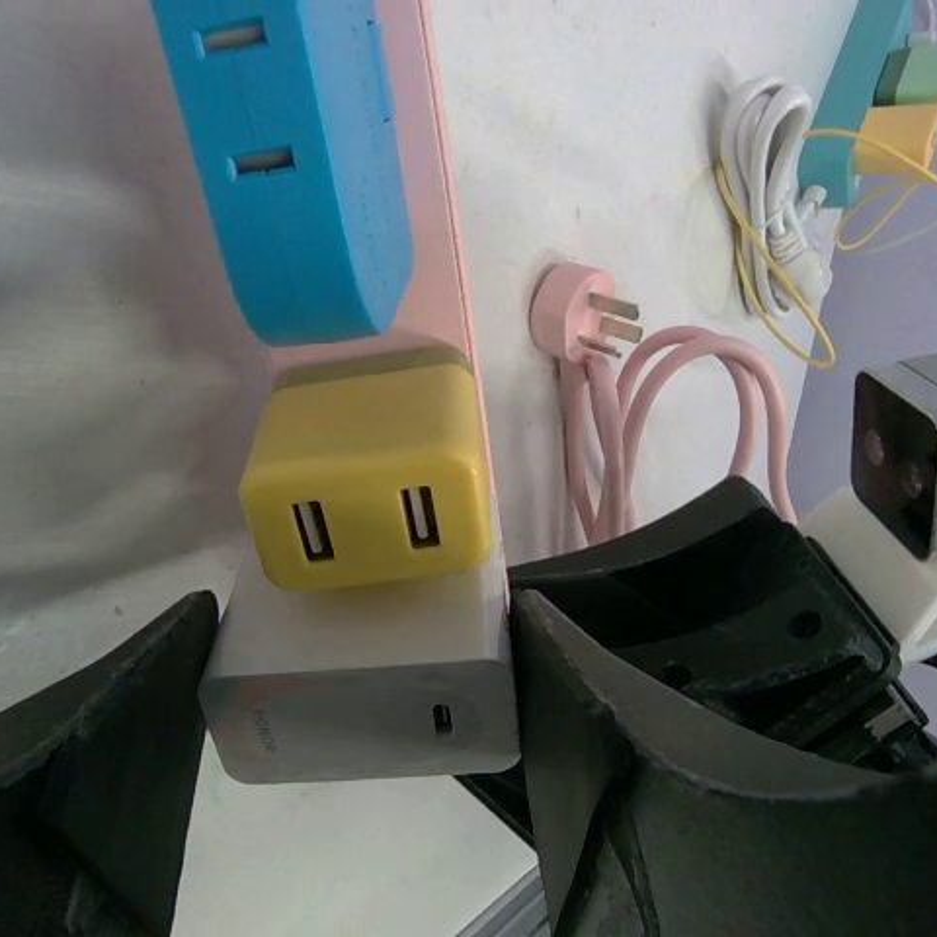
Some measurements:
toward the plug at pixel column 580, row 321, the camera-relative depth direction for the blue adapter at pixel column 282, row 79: farther
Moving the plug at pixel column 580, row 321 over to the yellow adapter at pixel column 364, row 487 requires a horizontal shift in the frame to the left.
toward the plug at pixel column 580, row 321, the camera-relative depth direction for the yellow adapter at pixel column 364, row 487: farther
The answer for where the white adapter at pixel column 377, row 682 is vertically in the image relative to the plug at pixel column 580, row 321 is down.
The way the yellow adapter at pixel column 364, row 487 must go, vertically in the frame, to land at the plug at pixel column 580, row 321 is up.
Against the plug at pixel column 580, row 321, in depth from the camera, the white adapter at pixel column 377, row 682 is closer.
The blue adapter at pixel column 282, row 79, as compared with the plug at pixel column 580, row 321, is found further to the left in the image.
